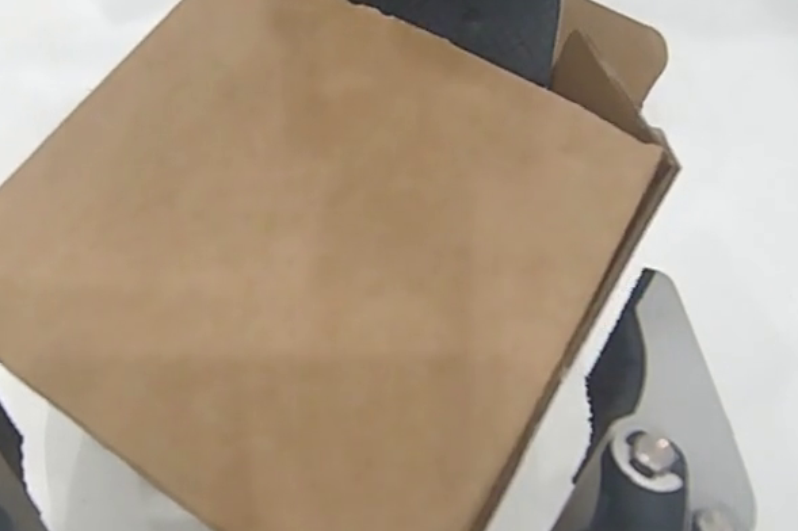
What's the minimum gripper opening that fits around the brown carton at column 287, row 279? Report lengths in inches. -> approximately 3.3 inches
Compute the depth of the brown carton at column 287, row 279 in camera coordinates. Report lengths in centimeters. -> approximately 9.4 centimeters
